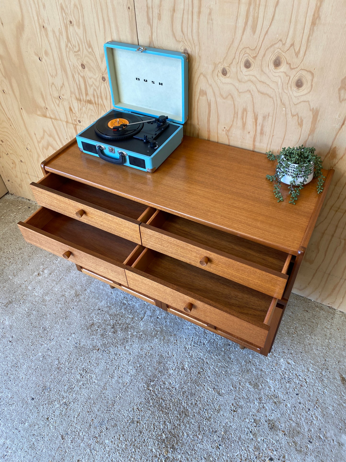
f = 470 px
<question>How much deeper does the record player lid at pixel column 147, row 80 sit in the image than the white plant pot at pixel column 299, row 178?</question>
<answer>0.24 m</answer>
<question>How far does the camera sit from the vinyl record at pixel column 115, row 121?</question>
<answer>1.81 m</answer>
<question>Checking: how far is the teak chest of drawers at pixel column 182, row 234 from the record player lid at pixel column 147, row 80?</question>
<answer>0.62 m</answer>
<question>What is the direct line distance between point column 270, row 93 and the vinyl record at pixel column 115, row 121?</question>
<answer>0.59 m</answer>
<question>Estimate how far from the lens the teak chest of drawers at pixel column 182, row 234 is.</question>
<answer>1.74 m</answer>
